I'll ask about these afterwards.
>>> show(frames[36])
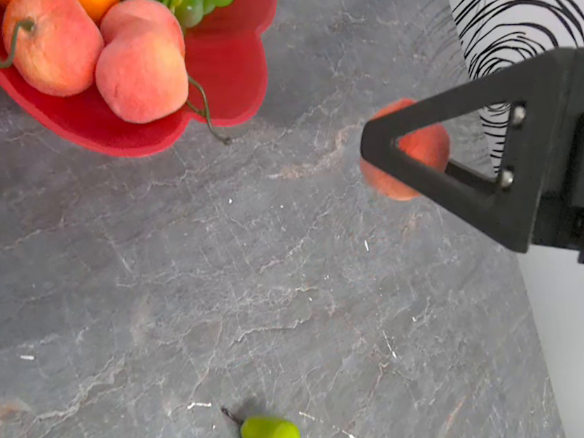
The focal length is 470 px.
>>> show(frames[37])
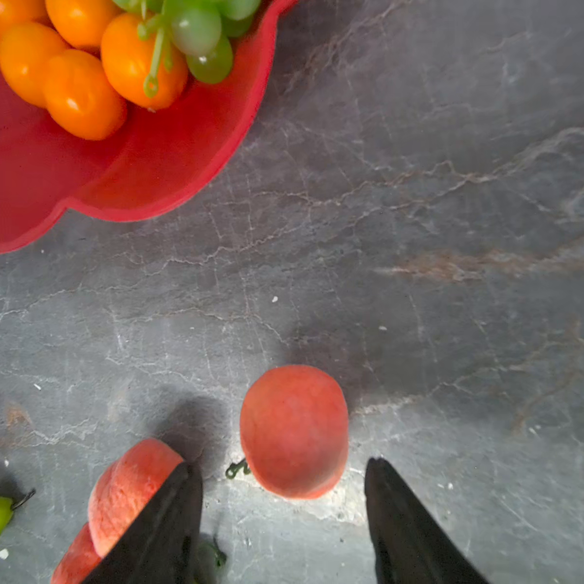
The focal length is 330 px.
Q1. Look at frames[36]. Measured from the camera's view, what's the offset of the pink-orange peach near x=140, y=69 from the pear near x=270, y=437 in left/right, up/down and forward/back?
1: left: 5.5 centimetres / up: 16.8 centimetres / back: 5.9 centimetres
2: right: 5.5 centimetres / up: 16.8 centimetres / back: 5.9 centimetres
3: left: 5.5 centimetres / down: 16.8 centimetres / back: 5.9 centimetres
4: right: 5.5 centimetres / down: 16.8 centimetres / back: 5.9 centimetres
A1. 1

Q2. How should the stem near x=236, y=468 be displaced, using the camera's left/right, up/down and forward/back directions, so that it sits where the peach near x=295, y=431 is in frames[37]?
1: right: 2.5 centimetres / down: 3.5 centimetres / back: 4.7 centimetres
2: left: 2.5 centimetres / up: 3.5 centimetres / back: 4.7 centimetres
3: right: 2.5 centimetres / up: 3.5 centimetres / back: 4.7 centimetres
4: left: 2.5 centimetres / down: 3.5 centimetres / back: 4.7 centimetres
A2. 3

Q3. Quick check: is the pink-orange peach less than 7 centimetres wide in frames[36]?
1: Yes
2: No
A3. 1

